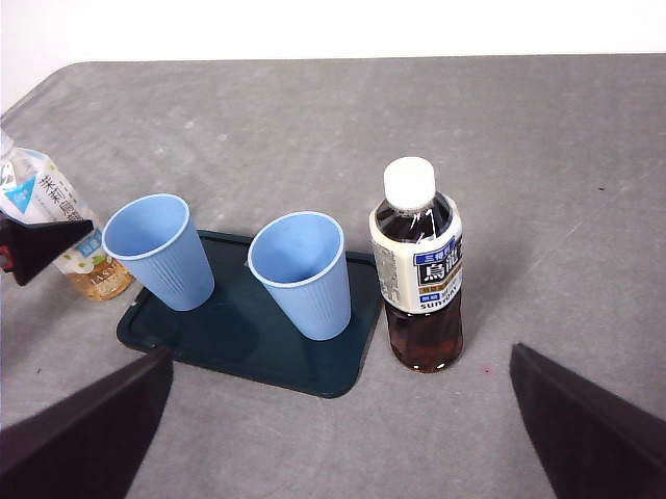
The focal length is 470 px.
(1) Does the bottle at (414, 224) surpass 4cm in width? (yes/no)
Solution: Yes
